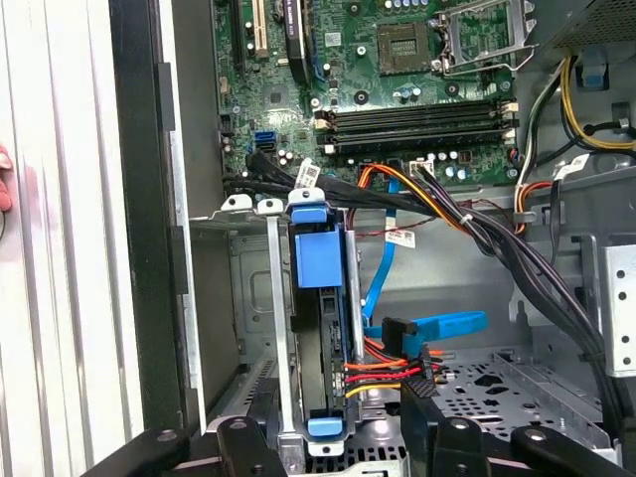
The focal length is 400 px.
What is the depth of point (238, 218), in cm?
21.4
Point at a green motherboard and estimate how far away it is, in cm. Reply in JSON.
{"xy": [370, 94], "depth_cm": 32.7}
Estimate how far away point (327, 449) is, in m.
0.191
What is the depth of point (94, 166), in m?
0.359
